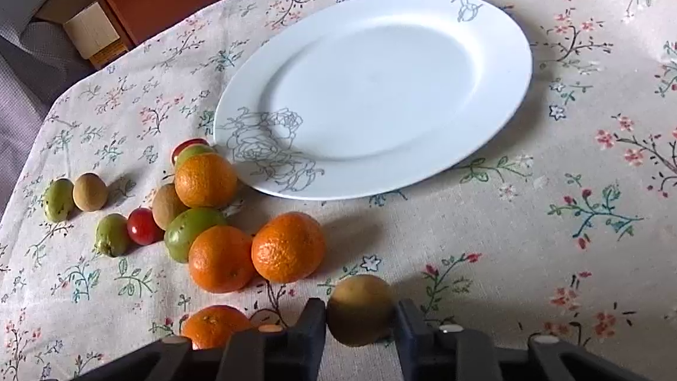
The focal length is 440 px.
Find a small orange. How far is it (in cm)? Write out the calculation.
Pixel: (207, 180)
Endpoints: (205, 153), (205, 206)
Size in the image = 206 - 153 = 53 px
Real size ≈ 2.8 cm
Depth = focal length · real size / size in the image = 440 · 2.8 / 53 = 23.2 cm
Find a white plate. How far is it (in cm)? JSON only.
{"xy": [381, 90], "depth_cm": 26.7}
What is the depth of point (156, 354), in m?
0.084
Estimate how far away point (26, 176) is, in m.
0.364
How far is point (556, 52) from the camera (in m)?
0.252
